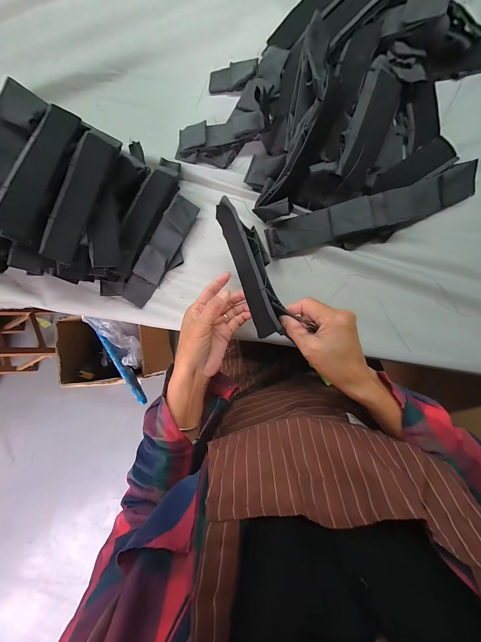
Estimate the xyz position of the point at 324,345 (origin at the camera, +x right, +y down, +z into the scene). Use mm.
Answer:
(91, 27, 246)

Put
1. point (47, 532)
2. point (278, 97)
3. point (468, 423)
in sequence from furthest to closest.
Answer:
1. point (47, 532)
2. point (468, 423)
3. point (278, 97)

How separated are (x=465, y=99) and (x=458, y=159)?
0.100 m

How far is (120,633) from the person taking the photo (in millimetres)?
134

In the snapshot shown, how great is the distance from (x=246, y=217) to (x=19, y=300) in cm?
48.1

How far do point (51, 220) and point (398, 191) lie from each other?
0.492 m

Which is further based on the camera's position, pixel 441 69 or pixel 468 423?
pixel 468 423

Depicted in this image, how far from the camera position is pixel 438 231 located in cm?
34.0

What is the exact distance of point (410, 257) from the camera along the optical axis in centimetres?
34.4

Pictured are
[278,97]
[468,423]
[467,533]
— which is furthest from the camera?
[468,423]

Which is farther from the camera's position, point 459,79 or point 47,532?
point 47,532

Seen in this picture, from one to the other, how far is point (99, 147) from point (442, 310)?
1.814 ft

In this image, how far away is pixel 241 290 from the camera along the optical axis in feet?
1.042

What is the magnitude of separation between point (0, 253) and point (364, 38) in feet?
2.116

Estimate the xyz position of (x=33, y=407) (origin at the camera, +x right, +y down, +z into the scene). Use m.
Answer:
(-1.234, 0.511, 1.328)

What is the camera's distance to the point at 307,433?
0.772 feet

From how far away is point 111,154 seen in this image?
0.330 metres

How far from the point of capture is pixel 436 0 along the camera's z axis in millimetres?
303

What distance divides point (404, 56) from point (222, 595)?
642 mm

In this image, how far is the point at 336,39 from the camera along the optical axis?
0.344 m

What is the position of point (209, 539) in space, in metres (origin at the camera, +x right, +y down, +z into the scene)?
(-0.021, 0.151, 0.156)

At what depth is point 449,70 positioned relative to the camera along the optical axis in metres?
0.346

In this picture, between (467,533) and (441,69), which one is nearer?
(467,533)
